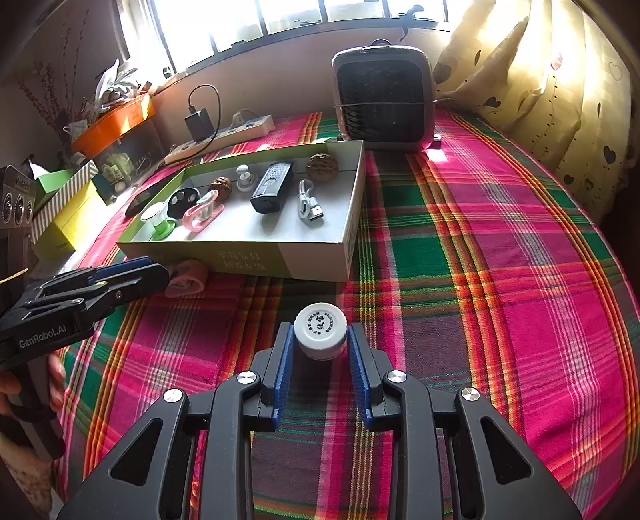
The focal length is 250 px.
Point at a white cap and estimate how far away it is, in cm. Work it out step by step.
Position in the image: (321, 324)
Edges: (320, 303), (320, 360)
Apparent size = 360 - 303 = 57 px
Physical size: about 2.9 cm
Distance from the camera = focal length * physical size / apparent size = 250 * 2.9 / 57 = 12.7 cm
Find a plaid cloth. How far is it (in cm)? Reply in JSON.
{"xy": [483, 280], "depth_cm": 13.5}
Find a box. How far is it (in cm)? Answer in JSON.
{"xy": [243, 241], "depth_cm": 14.4}
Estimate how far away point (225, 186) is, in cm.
24.3
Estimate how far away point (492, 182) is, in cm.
19.9
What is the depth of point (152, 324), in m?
0.17
